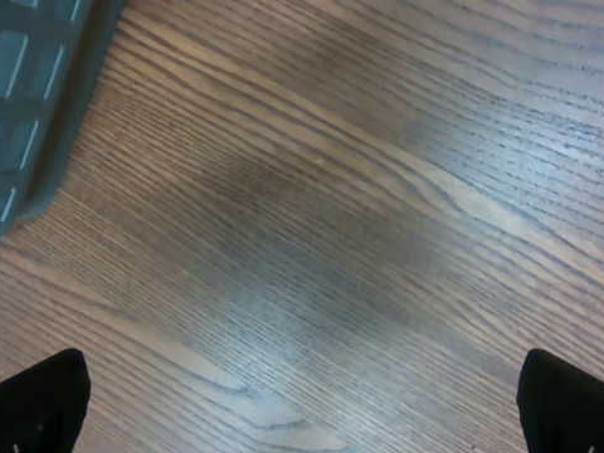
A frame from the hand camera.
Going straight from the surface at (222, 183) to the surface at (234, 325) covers 0.084 m.
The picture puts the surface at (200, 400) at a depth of 0.257 m.
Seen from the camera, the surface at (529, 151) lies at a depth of 0.193 m.
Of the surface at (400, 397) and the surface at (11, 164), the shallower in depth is the surface at (11, 164).
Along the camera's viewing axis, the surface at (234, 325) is 0.242 m out.
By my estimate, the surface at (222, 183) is 0.227 m from the camera.
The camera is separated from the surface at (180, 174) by 0.232 m.
